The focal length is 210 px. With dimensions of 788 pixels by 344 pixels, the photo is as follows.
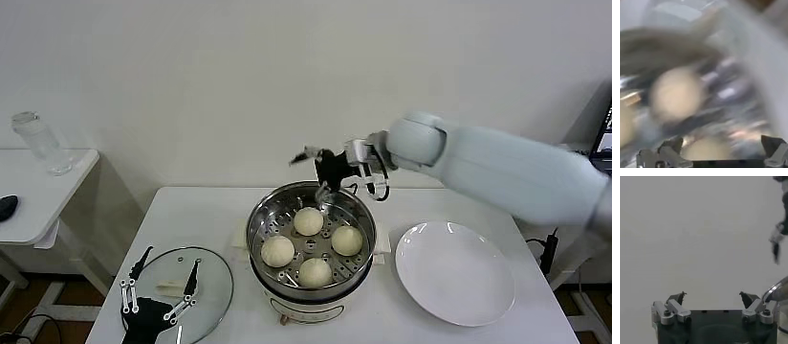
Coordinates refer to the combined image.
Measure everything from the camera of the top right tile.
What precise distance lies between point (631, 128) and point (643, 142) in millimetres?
45

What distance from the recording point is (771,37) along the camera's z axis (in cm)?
69.4

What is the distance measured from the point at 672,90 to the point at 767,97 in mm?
381

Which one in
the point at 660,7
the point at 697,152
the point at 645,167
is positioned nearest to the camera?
the point at 645,167

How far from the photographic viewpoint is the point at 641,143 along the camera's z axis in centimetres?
29.2

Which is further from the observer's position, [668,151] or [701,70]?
[701,70]

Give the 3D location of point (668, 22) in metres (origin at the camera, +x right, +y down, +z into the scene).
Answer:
(-0.091, -0.157, 0.560)

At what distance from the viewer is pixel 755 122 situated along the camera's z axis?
0.322m

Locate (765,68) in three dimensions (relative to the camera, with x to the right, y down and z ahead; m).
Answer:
(0.186, -0.047, 0.632)

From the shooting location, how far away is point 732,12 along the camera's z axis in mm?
657

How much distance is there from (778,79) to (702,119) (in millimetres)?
390

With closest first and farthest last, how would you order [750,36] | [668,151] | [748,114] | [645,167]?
[645,167] → [668,151] → [748,114] → [750,36]

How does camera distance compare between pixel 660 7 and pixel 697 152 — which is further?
pixel 660 7

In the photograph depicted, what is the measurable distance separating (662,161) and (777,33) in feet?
2.189

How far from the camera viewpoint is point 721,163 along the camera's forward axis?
161mm

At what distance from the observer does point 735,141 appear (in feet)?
1.061

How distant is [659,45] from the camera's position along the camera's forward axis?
1.030 ft

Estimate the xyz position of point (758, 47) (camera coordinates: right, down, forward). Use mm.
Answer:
(169, -114, 653)

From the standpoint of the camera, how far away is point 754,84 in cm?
31.7

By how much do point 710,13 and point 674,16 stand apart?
0.103m

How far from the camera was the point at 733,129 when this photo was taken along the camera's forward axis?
0.332 m

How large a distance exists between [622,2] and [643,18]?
6.0cm

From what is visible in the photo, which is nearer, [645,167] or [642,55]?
[645,167]
